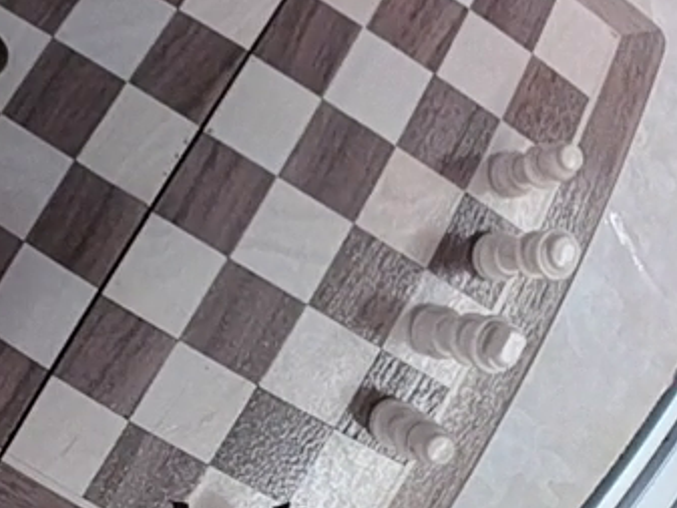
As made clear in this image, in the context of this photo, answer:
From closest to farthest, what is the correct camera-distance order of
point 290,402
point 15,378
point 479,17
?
point 15,378 → point 290,402 → point 479,17

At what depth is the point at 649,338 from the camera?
29.6cm

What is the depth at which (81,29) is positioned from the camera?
0.21 metres

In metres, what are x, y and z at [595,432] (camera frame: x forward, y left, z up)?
(0.288, -0.112, -0.077)

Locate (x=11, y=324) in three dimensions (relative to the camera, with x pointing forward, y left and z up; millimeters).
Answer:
(206, 102, -24)

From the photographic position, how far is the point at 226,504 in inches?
8.77

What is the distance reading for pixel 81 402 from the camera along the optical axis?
0.21 metres

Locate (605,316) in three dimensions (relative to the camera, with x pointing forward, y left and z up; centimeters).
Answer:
(29.0, -11.4, -2.8)

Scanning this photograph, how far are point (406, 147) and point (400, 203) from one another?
1.9cm

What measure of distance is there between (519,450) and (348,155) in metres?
0.14

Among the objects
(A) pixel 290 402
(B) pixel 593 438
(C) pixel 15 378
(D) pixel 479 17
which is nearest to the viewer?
(C) pixel 15 378

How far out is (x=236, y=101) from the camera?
226mm

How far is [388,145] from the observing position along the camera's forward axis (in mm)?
239

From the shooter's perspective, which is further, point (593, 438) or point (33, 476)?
point (593, 438)

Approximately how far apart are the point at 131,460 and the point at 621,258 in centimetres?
21.3

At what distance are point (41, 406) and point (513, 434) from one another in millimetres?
180

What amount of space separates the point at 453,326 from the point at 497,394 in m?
0.05

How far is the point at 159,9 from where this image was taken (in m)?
0.22

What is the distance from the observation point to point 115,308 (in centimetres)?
21.4

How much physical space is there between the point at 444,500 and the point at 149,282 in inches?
5.08

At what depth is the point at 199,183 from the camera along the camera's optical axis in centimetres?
22.2

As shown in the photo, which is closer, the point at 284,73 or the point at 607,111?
the point at 284,73

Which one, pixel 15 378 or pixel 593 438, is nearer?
pixel 15 378
